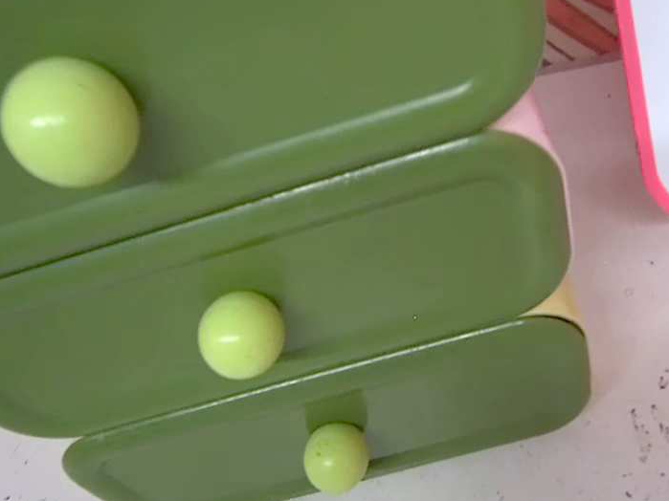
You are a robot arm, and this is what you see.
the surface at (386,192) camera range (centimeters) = 17
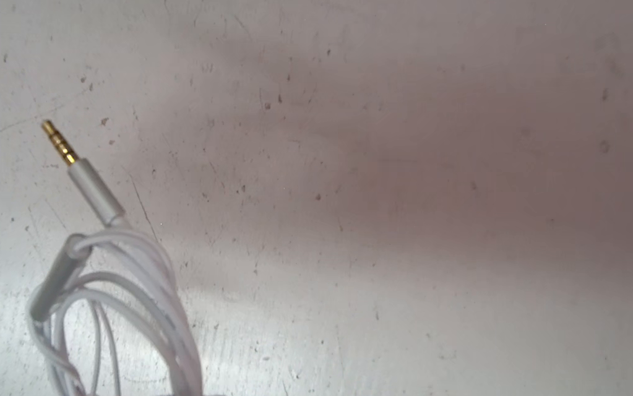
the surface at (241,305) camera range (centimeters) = 20
